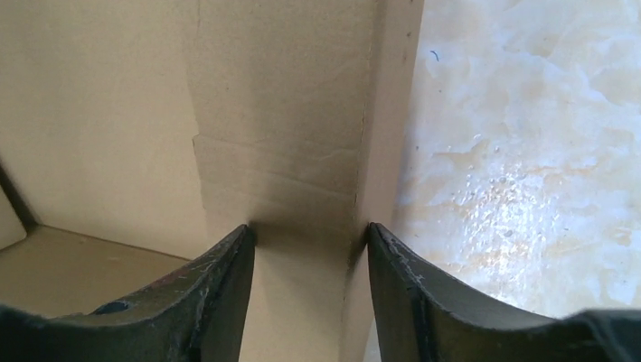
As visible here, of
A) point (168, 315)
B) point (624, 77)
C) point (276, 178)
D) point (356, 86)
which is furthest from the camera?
point (624, 77)

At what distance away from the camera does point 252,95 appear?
0.113 meters

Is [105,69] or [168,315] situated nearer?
[168,315]

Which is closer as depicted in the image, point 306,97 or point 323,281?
point 306,97

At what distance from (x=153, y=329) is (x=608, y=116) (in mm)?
219

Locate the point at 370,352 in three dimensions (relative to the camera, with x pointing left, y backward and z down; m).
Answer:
(-0.030, -0.233, 0.102)

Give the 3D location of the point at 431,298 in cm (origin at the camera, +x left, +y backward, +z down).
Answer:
(-2.2, -7.9, 2.4)

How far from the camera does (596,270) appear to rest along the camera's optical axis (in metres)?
0.197

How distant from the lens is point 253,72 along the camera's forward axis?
0.109 metres

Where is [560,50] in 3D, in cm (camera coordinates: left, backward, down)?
(-12.0, -19.2, -6.5)

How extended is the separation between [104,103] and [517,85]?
0.211 m

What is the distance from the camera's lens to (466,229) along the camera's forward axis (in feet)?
0.691

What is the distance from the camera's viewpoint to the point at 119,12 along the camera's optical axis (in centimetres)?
17.1

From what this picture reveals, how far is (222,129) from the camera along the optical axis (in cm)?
12.4

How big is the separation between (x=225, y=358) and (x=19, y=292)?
186 millimetres

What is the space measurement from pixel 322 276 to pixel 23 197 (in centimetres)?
23.8

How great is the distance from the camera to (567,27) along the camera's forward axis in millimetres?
190

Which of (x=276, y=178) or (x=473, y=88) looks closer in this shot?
(x=276, y=178)

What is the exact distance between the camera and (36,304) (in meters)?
0.209

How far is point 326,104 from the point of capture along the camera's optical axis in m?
0.105

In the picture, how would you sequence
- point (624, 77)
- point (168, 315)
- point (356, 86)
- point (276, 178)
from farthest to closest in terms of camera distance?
point (624, 77), point (276, 178), point (356, 86), point (168, 315)

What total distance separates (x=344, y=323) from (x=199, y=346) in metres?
0.079
